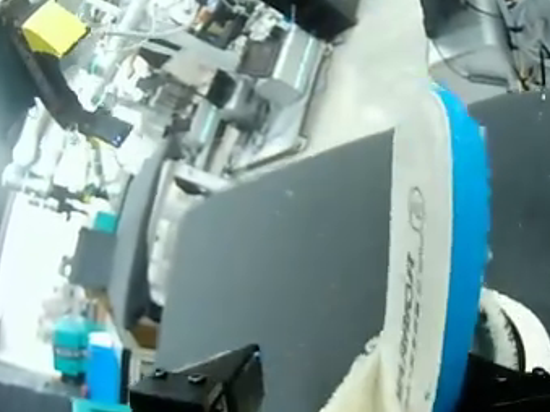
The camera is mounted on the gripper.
Point <302, 0> is at a depth of 173 centimetres.
Along the camera's viewing axis, point <57, 283> is 376 centimetres out.
Measured from the camera, the farther of point <382, 77> and point <344, 65> is point <344, 65>.
Point <268, 258> appears at a camera distance of 32 centimetres.
The distance between the lens and point <346, 203> is 25 centimetres.
In this image, the depth of point <221, 52> is roughly 192 centimetres.
